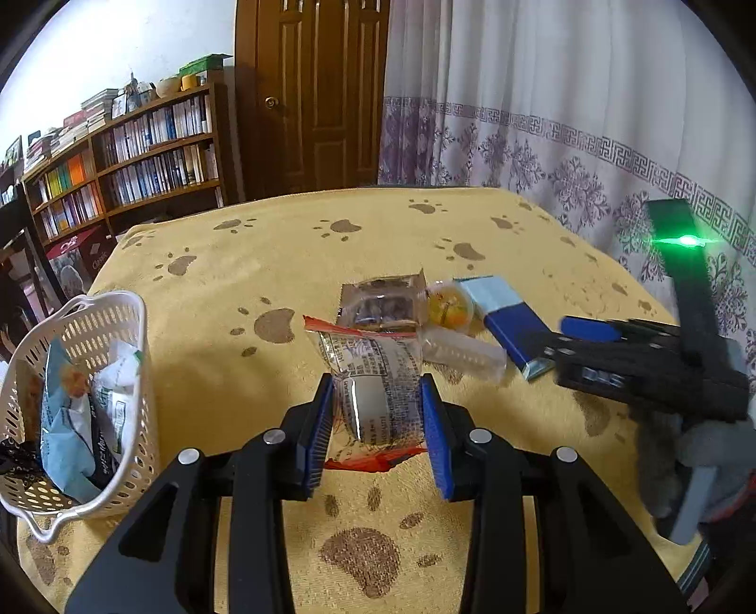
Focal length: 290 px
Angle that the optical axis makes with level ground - 42°
